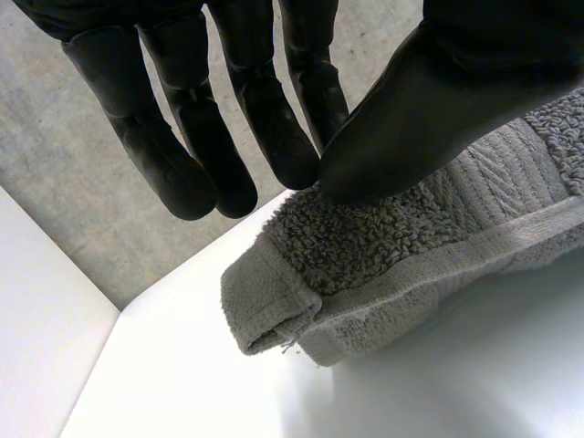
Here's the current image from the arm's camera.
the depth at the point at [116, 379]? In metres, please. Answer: Relative to the camera, the point at [116, 379] sits at a depth of 0.437 metres.
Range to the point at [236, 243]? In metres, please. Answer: The camera's distance to the point at [236, 243] comes out to 0.624 metres.
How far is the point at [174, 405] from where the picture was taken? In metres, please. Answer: Relative to the camera, the point at [174, 405] sits at a depth of 0.323 metres.
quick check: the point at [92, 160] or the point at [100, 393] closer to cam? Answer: Looking at the point at [92, 160] and the point at [100, 393], what sits nearer the lens is the point at [100, 393].
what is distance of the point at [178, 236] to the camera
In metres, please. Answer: The range from the camera to the point at [178, 236] is 0.696 metres.
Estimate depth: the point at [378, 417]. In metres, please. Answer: Looking through the camera, the point at [378, 417] is about 0.198 metres away.
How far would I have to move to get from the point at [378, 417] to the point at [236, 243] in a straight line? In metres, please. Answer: The point at [236, 243] lies at a distance from the point at [378, 417] of about 0.456 metres.
